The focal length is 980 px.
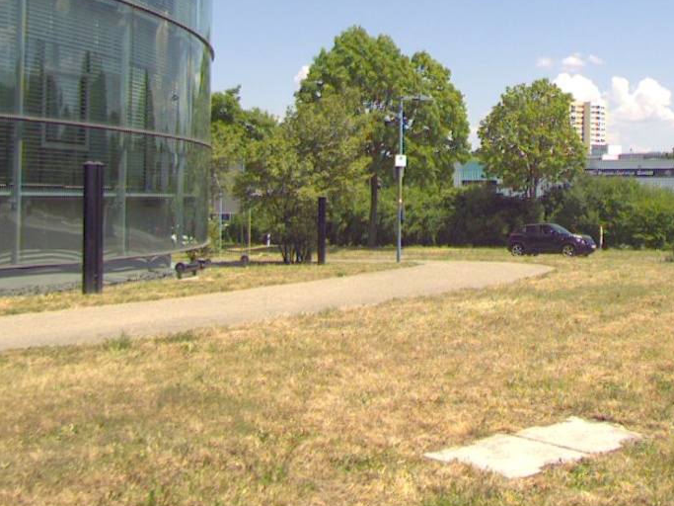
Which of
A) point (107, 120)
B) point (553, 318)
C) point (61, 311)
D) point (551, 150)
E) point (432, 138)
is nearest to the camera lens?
point (553, 318)

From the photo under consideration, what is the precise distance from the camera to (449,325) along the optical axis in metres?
10.2

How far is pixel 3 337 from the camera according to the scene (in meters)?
9.73

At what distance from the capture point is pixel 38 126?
1562 cm

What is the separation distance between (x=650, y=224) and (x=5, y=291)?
188 feet

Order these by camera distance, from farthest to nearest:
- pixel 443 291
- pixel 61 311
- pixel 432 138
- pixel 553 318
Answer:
1. pixel 432 138
2. pixel 443 291
3. pixel 61 311
4. pixel 553 318

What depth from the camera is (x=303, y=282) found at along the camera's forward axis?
16.0 m

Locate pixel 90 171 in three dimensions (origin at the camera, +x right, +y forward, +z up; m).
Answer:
(-3.61, 14.51, 1.16)

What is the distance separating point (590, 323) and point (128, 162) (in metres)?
9.86

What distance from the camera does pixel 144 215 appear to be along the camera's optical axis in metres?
20.2

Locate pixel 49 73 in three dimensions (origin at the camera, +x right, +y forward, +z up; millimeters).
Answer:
(-4705, 16145, 2851)

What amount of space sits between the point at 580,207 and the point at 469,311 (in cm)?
6033

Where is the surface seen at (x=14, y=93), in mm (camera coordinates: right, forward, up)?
(-4888, 14977, 2345)

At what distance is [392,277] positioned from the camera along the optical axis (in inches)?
668

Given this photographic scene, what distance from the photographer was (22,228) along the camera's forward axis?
53.2 feet

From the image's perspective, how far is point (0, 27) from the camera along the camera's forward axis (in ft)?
49.1

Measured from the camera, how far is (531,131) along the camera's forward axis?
73659 millimetres

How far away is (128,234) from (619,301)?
10588 millimetres

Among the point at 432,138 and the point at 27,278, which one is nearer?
the point at 27,278

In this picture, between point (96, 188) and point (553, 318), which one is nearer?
point (553, 318)

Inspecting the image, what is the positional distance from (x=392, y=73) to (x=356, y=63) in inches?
98.7

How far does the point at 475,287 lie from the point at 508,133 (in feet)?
188

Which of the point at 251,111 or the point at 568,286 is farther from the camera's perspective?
the point at 251,111
